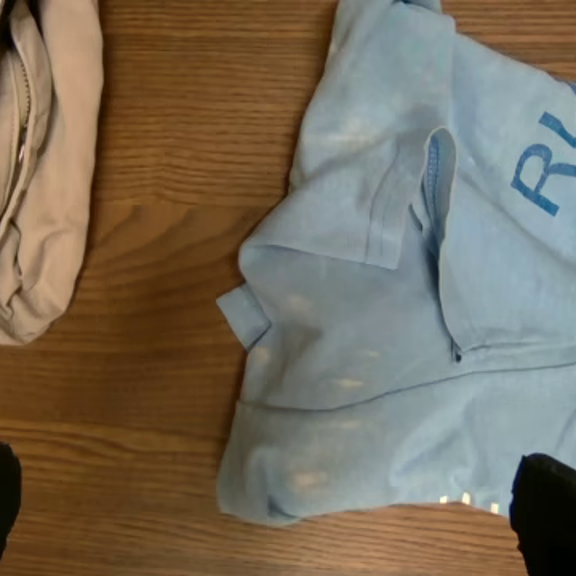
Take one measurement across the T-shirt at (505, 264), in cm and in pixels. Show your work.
Physical size: about 22.3 cm
Edge pixels: (495, 511), (514, 61)
Size in pixels = sqrt((514 - 495)^2 + (511 - 61)^2) = 450 px
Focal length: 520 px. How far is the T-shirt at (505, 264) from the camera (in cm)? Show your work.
Depth = focal length * physical size / size in pixels = 520 * 22.3 / 450 = 25.8 cm
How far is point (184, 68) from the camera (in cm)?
27.6
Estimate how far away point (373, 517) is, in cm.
28.2
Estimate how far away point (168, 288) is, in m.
0.282
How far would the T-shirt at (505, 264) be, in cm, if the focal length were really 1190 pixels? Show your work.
Depth = focal length * physical size / size in pixels = 1190 * 22.3 / 450 = 59.0 cm
